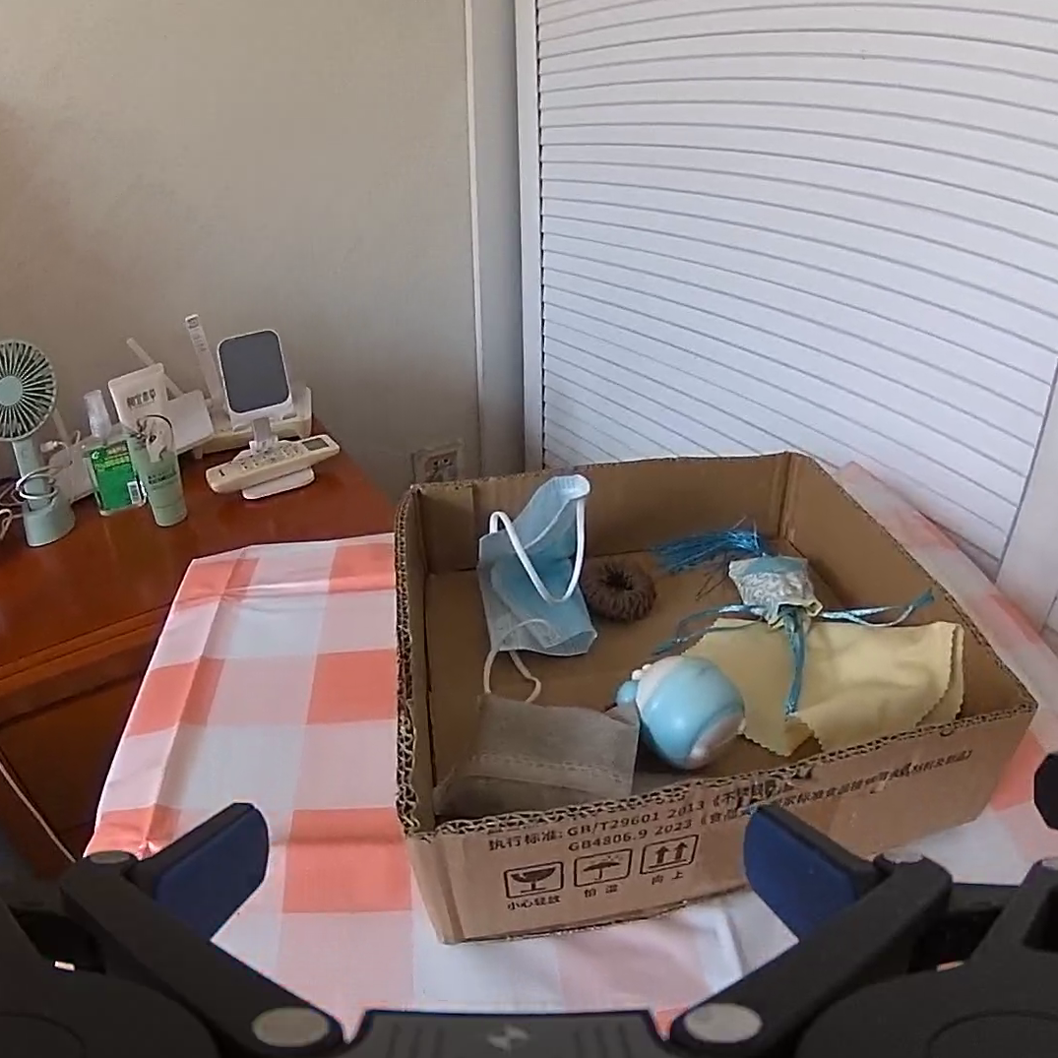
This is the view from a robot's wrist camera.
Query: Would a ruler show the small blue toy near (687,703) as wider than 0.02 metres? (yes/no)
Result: Yes.
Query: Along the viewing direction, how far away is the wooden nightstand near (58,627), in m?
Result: Somewhere near 0.53 metres.
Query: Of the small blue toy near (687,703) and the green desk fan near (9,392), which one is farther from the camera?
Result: That's the green desk fan.
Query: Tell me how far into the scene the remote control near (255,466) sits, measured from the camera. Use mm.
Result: The remote control near (255,466) sits about 669 millimetres away.
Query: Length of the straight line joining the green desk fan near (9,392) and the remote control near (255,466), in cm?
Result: About 27 centimetres apart.
